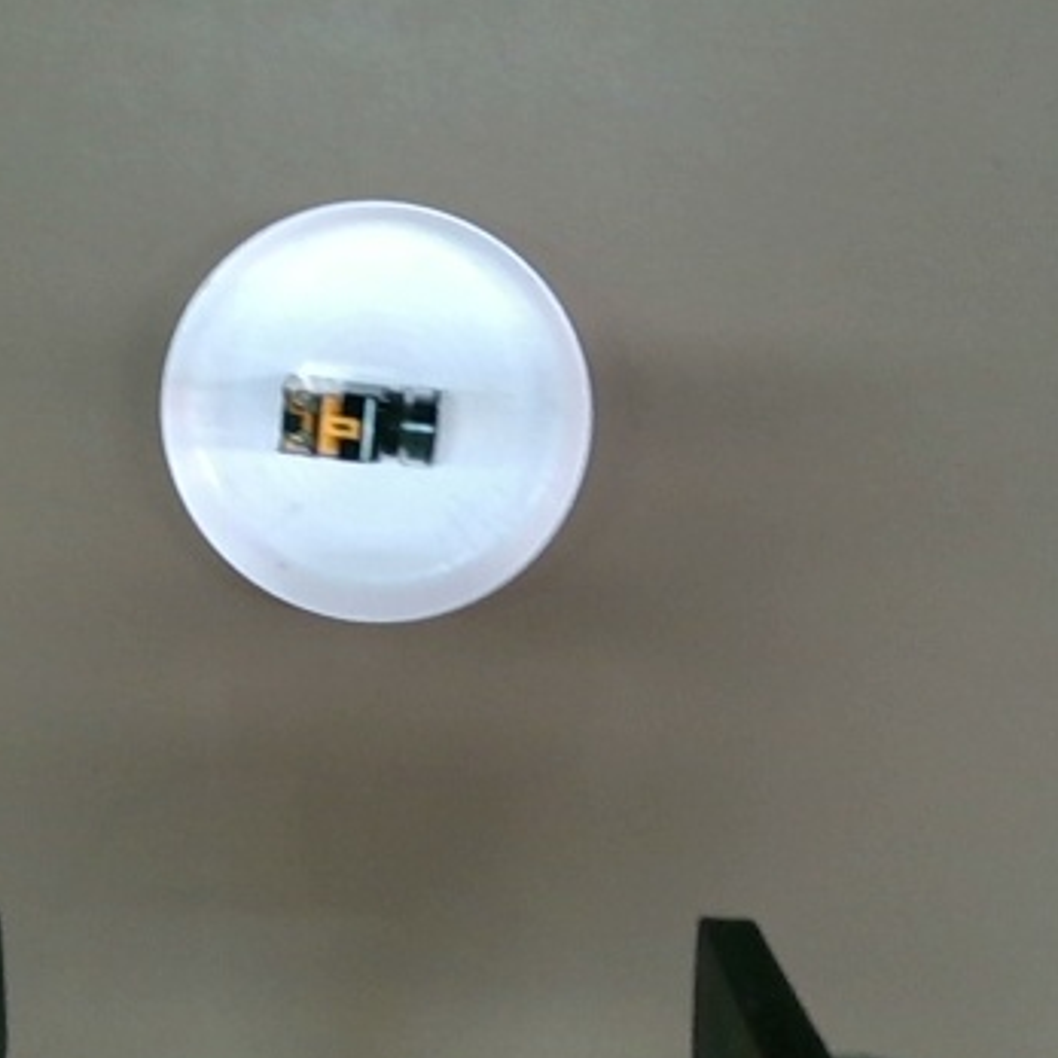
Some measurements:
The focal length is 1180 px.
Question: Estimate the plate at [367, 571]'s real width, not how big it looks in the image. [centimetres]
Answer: 18.7

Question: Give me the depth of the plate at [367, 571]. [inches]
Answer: 21.1

